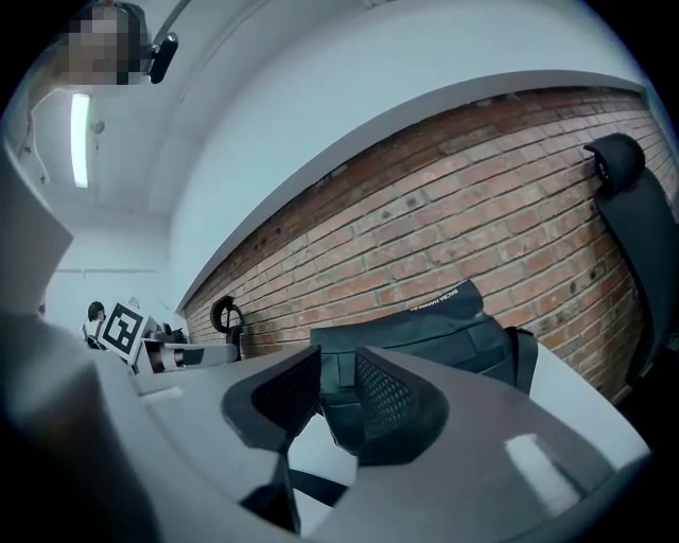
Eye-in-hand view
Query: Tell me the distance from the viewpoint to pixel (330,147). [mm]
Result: around 410 millimeters
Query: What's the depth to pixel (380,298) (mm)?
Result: around 476 millimeters
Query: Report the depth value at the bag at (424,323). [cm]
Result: around 21.6 centimeters
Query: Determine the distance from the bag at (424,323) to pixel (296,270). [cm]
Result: around 52.9 centimeters
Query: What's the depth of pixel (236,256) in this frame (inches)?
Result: around 35.4 inches
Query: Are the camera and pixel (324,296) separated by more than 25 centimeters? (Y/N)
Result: Y
